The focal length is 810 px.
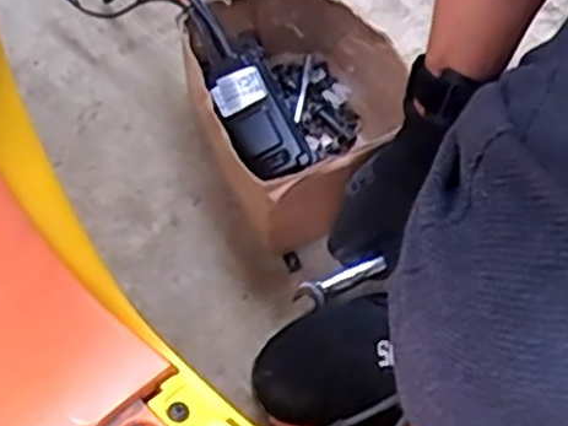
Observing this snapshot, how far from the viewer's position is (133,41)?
79.8cm

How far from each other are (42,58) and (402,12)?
1.167ft

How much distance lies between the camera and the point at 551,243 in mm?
144

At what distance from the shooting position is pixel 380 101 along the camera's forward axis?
711mm

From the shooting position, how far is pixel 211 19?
2.147ft

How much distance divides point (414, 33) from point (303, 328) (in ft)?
1.141

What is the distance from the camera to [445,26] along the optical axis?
476 mm

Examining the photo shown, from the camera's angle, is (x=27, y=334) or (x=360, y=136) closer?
(x=27, y=334)

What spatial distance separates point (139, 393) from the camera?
34.3cm

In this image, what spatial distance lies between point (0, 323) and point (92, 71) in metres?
0.516

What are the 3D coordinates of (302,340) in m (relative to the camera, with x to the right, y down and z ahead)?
(0.014, 0.089, 0.571)

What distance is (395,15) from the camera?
798mm

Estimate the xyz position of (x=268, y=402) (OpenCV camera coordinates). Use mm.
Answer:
(-10, 128, 559)

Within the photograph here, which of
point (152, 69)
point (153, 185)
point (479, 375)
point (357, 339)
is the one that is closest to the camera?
point (479, 375)

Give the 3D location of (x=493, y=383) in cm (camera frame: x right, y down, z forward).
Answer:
(3.9, 3.2, 15.0)

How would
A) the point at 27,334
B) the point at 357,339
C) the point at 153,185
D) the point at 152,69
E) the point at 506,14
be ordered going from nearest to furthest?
the point at 27,334
the point at 506,14
the point at 357,339
the point at 153,185
the point at 152,69

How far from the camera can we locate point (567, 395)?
0.461 feet

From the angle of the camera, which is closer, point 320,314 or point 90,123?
point 320,314

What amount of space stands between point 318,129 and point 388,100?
0.068m

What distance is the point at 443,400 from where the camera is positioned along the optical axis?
16.5 centimetres

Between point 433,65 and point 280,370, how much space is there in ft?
0.751

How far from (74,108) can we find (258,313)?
273 millimetres

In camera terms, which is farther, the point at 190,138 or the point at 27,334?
the point at 190,138
